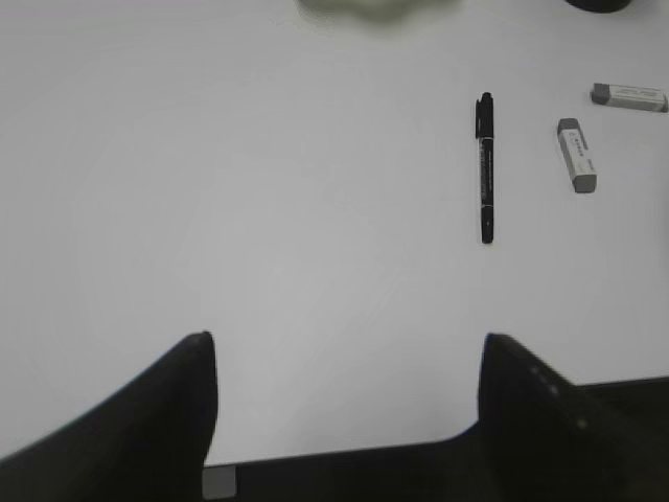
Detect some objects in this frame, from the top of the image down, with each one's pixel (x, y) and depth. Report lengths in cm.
black marker pen: [484, 107], 43.3 cm
gray small box: [572, 139], 41.6 cm

